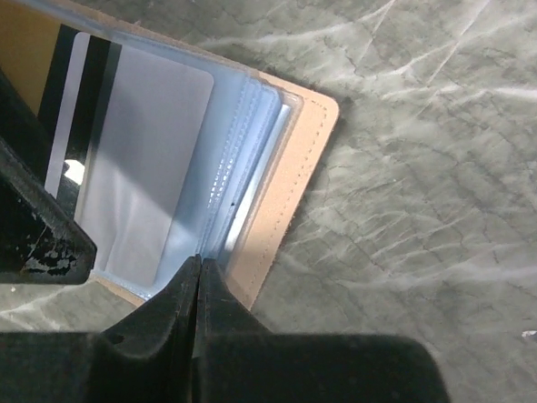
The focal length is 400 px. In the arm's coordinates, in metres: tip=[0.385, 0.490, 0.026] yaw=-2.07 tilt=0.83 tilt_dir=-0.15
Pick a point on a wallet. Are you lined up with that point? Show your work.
Wallet: at (188, 136)
Where the gripper would land, going straight down: (209, 261)
Offset right in the picture ≈ -0.004 m
Offset up in the picture ≈ 0.048 m
Picture right, in the arm's axes = (cos(yaw), sin(yaw)) = (cos(-2.07), sin(-2.07)) = (-0.479, -0.878)
Picture up, in the arm's axes = (-sin(yaw), cos(yaw)) = (0.878, -0.479)
Move = offset right * picture right + offset up * picture up = -0.004 * (-0.479, -0.878) + 0.048 * (0.878, -0.479) = (0.044, -0.019) m
Goal = tip + move = (0.385, 0.490) + (0.044, -0.019) = (0.429, 0.471) m
Distance to move = sqrt(0.044^2 + (-0.019)^2) = 0.048 m
Lined up (within 0.02 m)? 0.048 >= 0.02, so no
